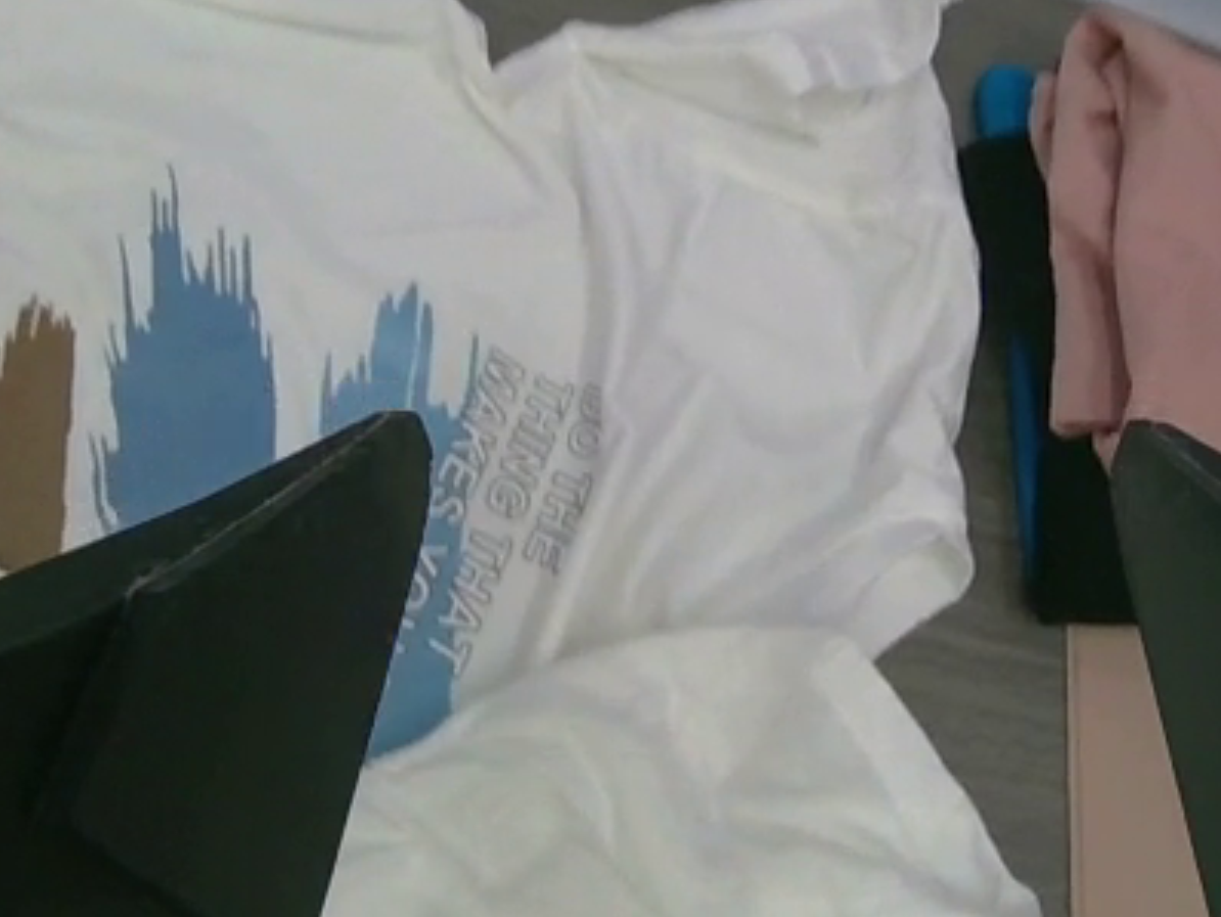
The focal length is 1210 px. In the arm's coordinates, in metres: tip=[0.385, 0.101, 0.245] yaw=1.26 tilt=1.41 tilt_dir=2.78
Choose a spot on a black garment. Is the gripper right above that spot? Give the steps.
Black garment: at (1075, 584)
Going straight down, the gripper lands at: (540, 747)
Offset right in the picture: about 0.167 m
Offset up in the picture: about 0.061 m
Picture right, in the arm's axes = (cos(yaw), sin(yaw)) = (cos(1.26), sin(1.26)) = (0.306, 0.952)
Picture up, in the arm's axes = (-sin(yaw), cos(yaw)) = (-0.952, 0.306)
Move = offset right * picture right + offset up * picture up = 0.167 * (0.306, 0.952) + 0.061 * (-0.952, 0.306) = (-0.007, 0.178) m
New position = tip + move = (0.385, 0.101) + (-0.007, 0.178) = (0.378, 0.279) m
Length of the move = sqrt((-0.007)^2 + 0.178^2) = 0.178 m
Lined up (within 0.02 m)? 0.178 >= 0.02, so no
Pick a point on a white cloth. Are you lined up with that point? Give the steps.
White cloth: at (170, 200)
Going straight down, the gripper lands at: (540, 747)
Offset right in the picture: about -0.131 m
Offset up in the picture: about 0.157 m
Picture right, in the arm's axes = (cos(yaw), sin(yaw)) = (cos(1.26), sin(1.26)) = (0.306, 0.952)
Picture up, in the arm's axes = (-sin(yaw), cos(yaw)) = (-0.952, 0.306)
Move = offset right * picture right + offset up * picture up = -0.131 * (0.306, 0.952) + 0.157 * (-0.952, 0.306) = (-0.190, -0.077) m
New position = tip + move = (0.385, 0.101) + (-0.190, -0.077) = (0.195, 0.024) m
Length of the move = sqrt((-0.190)^2 + (-0.077)^2) = 0.205 m
Lined up (within 0.02 m)? 0.205 >= 0.02, so no
